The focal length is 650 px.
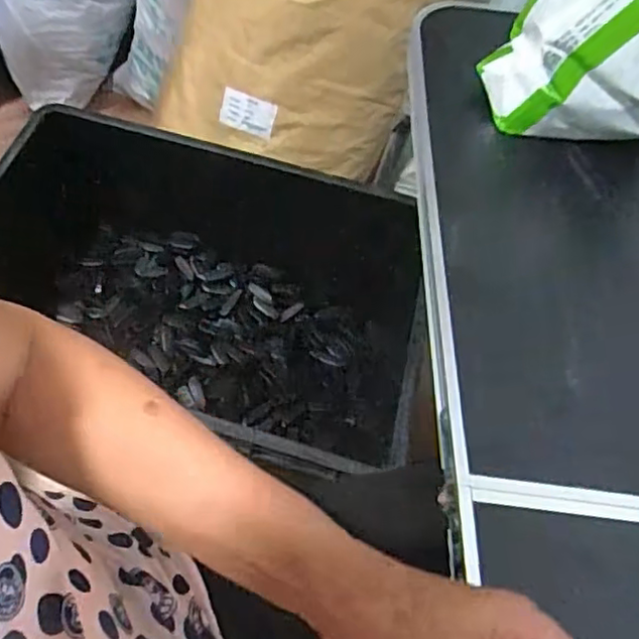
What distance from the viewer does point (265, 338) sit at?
1081 millimetres

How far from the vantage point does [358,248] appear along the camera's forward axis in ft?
3.485

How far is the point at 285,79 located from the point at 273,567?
0.832 m

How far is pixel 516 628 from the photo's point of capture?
0.960 feet

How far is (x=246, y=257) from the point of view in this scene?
1091 millimetres

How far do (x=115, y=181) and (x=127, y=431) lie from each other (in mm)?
780

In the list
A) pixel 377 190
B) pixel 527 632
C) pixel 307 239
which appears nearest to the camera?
pixel 527 632

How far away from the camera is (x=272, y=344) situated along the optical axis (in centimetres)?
107.6

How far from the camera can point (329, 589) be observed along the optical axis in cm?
30.0

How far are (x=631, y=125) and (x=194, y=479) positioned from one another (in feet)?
1.794

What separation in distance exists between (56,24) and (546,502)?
121.4cm

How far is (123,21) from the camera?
129.2 centimetres

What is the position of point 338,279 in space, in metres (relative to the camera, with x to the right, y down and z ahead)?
(0.021, -0.072, 1.094)

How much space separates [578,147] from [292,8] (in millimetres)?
486

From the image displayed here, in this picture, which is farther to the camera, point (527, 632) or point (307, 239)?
point (307, 239)

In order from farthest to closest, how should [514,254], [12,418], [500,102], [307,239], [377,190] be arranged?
1. [307,239]
2. [377,190]
3. [500,102]
4. [514,254]
5. [12,418]

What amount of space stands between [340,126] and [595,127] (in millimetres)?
461

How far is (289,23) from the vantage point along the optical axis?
971 mm

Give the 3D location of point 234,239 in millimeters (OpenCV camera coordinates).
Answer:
(-151, -140, 1078)

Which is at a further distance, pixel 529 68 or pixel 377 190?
pixel 377 190

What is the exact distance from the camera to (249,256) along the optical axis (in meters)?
1.091

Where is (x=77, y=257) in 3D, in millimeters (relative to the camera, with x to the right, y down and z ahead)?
(-427, -111, 1074)
